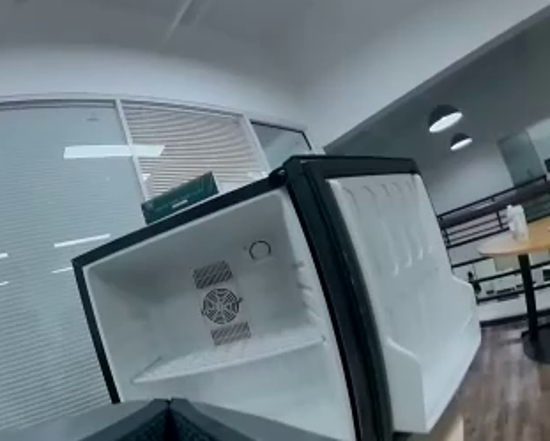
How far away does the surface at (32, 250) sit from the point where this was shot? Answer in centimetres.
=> ~84.6 cm.
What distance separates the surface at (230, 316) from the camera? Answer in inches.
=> ~22.5 in.
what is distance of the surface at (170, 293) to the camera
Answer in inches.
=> ~23.0 in.
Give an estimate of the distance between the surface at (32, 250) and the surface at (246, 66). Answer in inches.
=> ~107.0 in.
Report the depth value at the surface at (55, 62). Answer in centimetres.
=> ~127.5 cm.
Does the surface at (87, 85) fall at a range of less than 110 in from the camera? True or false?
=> True.
